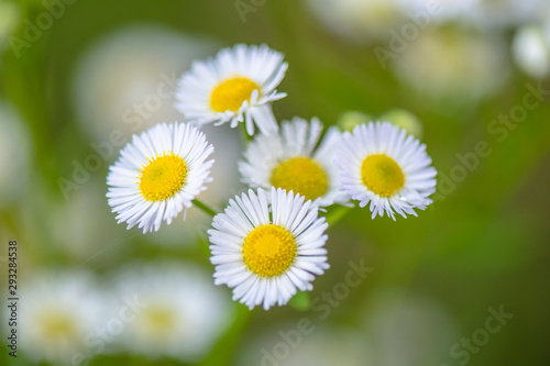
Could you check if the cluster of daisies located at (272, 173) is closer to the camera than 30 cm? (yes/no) Yes.
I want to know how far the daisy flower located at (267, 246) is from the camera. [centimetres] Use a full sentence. Along the camera's viewing axis, the daisy flower located at (267, 246) is 10.6 cm out.
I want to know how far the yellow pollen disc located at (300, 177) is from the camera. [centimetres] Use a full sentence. Relative to the camera, the yellow pollen disc located at (300, 177) sits at a depth of 11.7 cm.
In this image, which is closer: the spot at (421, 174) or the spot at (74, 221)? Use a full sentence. Of the spot at (74, 221) and the spot at (421, 174), the one nearer the lens is the spot at (421, 174).
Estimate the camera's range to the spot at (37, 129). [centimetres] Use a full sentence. The spot at (37, 129) lies at roughly 16.6 cm from the camera.
